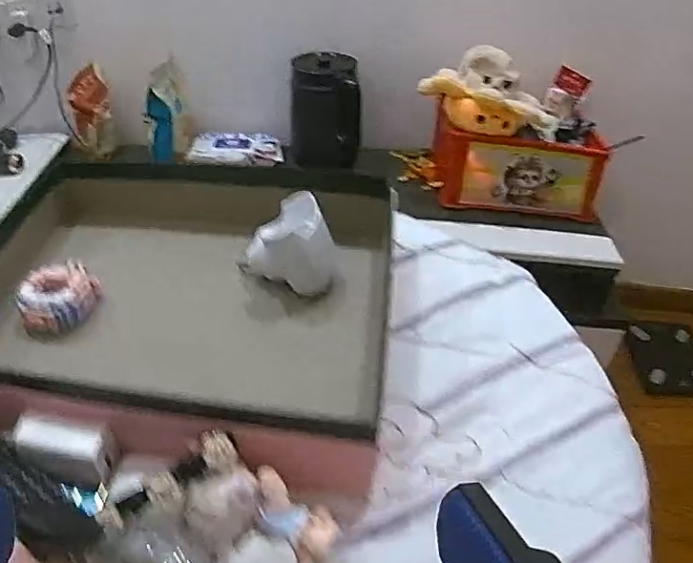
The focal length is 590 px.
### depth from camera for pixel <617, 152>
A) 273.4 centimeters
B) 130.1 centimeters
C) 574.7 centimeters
B

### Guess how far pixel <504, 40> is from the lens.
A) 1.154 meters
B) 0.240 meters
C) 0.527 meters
A

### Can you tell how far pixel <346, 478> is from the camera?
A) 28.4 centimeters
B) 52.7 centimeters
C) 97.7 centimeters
A

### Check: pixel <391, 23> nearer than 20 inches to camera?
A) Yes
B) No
B

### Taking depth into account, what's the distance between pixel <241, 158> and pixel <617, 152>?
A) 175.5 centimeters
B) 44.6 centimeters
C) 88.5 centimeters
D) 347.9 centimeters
C

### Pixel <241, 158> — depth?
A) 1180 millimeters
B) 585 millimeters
A

